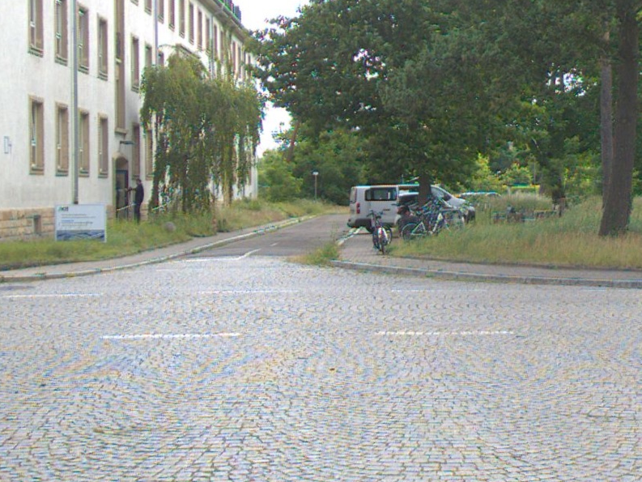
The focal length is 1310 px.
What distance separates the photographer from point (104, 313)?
17.2 meters

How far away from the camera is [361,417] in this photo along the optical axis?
9.00 m

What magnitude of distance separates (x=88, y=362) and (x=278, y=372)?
2.12 meters

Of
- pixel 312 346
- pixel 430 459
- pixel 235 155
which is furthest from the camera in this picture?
pixel 235 155

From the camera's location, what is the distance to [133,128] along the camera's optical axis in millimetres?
55173

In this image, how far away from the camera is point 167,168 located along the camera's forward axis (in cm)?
5657

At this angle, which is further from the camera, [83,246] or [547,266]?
[83,246]

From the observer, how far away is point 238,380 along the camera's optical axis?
10.9 m

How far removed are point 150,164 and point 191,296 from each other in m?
40.2

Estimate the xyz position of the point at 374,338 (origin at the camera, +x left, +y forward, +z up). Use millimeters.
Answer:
(-566, 13800, -967)

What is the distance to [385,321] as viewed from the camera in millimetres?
15512

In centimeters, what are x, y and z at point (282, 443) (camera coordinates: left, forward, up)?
(23, 805, -116)

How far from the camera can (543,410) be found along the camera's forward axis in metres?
9.14

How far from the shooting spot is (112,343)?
45.6 ft

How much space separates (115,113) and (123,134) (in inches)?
53.6

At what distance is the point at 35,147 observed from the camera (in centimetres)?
4154

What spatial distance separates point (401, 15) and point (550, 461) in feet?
116

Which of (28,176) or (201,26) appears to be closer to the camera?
(28,176)

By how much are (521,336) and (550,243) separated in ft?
52.1

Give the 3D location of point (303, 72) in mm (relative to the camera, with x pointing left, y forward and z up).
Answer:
(588, 43890, 5345)

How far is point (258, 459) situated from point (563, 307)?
968 centimetres

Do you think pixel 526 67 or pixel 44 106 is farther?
pixel 44 106

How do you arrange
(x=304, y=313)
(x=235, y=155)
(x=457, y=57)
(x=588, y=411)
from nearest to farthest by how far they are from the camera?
(x=588, y=411), (x=304, y=313), (x=457, y=57), (x=235, y=155)
